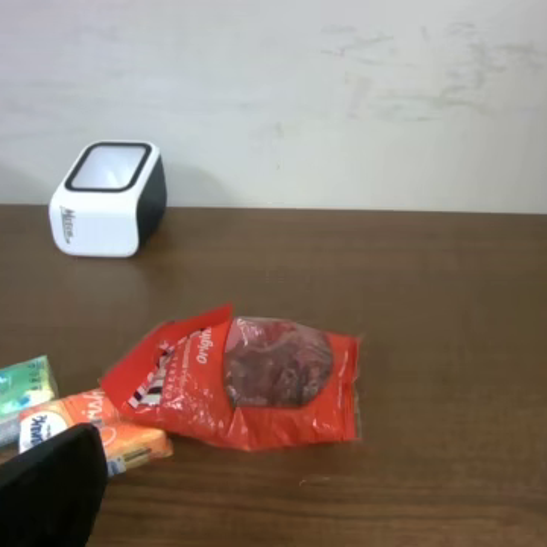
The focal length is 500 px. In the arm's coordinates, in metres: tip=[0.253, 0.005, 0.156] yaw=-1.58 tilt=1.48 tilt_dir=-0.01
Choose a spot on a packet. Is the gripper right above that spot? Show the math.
Packet: pixel (134, 442)
Going straight down, the gripper lands: below the image
Error right in the image ≈ -0.117 m
Error up in the image ≈ 0.127 m
Image right, in the arm's axes = (cos(yaw), sin(yaw)) = (cos(-1.58), sin(-1.58)) = (-0.009, -1.000)
Image up, in the arm's axes = (-sin(yaw), cos(yaw)) = (1.000, -0.009)
Move = error right × image right + error up × image up = -0.117 × (-0.009, -1.000) + 0.127 × (1.000, -0.009) = (0.128, 0.116) m
New position = tip + move = (0.253, 0.005) + (0.128, 0.116) = (0.381, 0.121) m
Length of the move = √(0.128² + 0.116²) = 0.173 m
Lined up (within 0.02 m)? 0.173 ≥ 0.02, so no
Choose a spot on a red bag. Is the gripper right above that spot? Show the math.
Red bag: pixel (239, 382)
Going straight down, the gripper lands: below the image
Error right in the image ≈ -0.065 m
Error up in the image ≈ 0.168 m
Image right, in the arm's axes = (cos(yaw), sin(yaw)) = (cos(-1.58), sin(-1.58)) = (-0.009, -1.000)
Image up, in the arm's axes = (-sin(yaw), cos(yaw)) = (1.000, -0.009)
Move = error right × image right + error up × image up = -0.065 × (-0.009, -1.000) + 0.168 × (1.000, -0.009) = (0.169, 0.063) m
New position = tip + move = (0.253, 0.005) + (0.169, 0.063) = (0.422, 0.068) m
Length of the move = √(0.169² + 0.063²) = 0.180 m
Lined up (within 0.02 m)? 0.180 ≥ 0.02, so no
